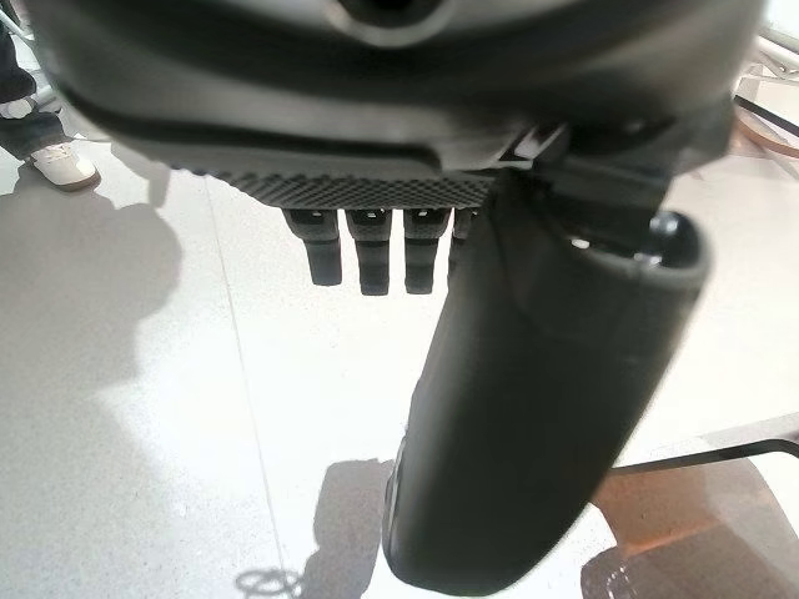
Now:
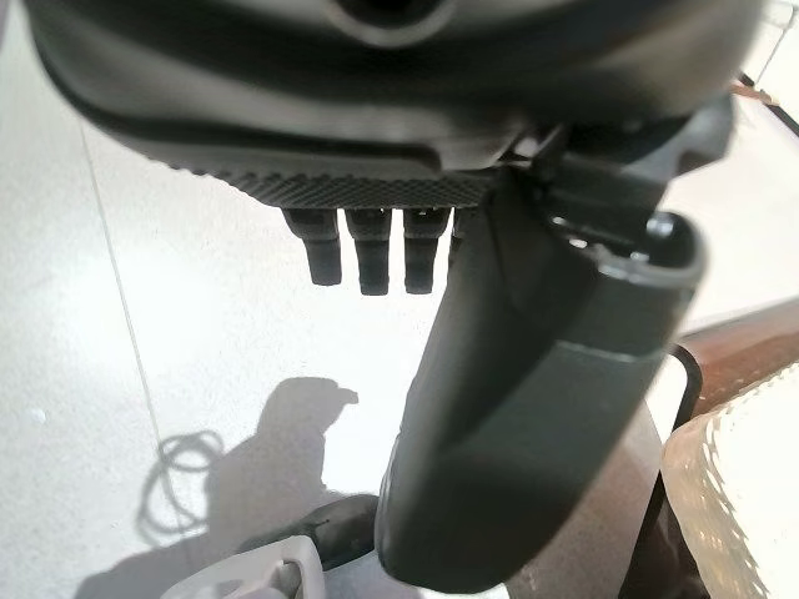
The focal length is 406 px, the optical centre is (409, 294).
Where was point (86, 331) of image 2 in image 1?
[220, 431]
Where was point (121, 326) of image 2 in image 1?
[247, 426]
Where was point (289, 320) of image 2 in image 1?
[385, 416]
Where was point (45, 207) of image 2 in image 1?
[192, 326]
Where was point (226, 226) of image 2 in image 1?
[330, 332]
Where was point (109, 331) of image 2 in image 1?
[237, 431]
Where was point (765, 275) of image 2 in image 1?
out of view
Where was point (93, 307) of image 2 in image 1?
[225, 410]
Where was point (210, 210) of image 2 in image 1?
[317, 319]
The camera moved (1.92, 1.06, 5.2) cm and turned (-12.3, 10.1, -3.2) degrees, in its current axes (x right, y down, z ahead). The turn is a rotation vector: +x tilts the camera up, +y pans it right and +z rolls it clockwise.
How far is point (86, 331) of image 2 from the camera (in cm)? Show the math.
Match in image 1: (220, 431)
Lens distortion: small
Corrected for the turn = (220, 431) rotated by (12.3, -10.1, 3.2) degrees = (130, 335)
Shift in x = 130 - 86 = 44 px
Pixels from centre = 130 - 409 = -279 px
Depth = (focal length * move right - pixels from centre * move ahead) / shift = (406 * 1.92 - (-279) * 5.2) / 44 = (779.52 - (-1450.8)) / 44 = 2230.32 / 44 = 50.7 cm
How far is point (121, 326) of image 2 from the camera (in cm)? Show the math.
Match in image 1: (247, 426)
Lens distortion: small
Corrected for the turn = (247, 426) rotated by (12.3, -10.1, 3.2) degrees = (161, 330)
Shift in x = 161 - 121 = 40 px
Pixels from centre = 161 - 409 = -248 px
Depth = (focal length * move right - pixels from centre * move ahead) / shift = (406 * 1.92 - (-248) * 5.2) / 40 = (779.52 - (-1289.6)) / 40 = 2069.12 / 40 = 51.7 cm
